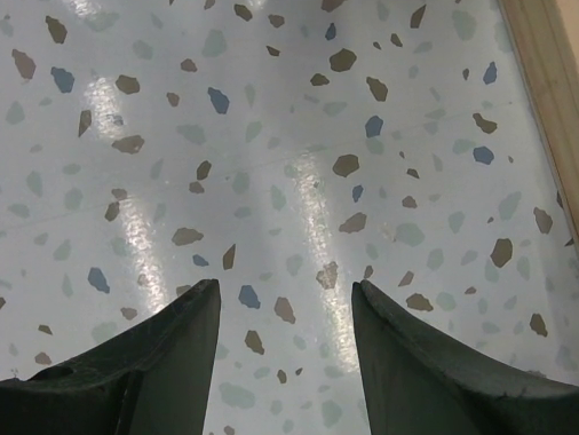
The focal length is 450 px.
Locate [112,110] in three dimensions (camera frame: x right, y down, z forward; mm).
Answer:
(-118, -71, 301)

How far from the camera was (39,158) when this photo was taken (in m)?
0.298

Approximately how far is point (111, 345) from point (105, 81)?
10.05 inches

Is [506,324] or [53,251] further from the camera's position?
[506,324]

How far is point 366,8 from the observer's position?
0.312m

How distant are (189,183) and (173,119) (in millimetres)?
44

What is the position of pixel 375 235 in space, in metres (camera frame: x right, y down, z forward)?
(0.061, 0.013, 0.316)

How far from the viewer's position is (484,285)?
0.323m

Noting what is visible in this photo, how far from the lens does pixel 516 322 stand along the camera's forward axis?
1.067 feet

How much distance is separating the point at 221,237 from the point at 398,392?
0.232 metres

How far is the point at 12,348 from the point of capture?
0.299m

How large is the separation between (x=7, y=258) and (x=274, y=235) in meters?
0.179

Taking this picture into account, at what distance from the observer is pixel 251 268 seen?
0.310 metres

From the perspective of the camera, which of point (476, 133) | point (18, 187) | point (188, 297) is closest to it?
point (188, 297)

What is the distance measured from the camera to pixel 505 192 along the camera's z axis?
322 mm

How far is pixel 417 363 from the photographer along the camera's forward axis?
0.258 ft

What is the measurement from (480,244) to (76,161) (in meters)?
0.285

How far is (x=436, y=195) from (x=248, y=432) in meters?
0.214

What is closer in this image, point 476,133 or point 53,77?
point 53,77

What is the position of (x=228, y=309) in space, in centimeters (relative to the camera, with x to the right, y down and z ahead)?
(-4.2, 6.4, 31.0)

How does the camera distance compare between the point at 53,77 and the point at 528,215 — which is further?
the point at 528,215

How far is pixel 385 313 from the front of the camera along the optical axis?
110mm

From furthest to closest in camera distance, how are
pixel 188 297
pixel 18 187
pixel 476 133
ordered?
pixel 476 133, pixel 18 187, pixel 188 297
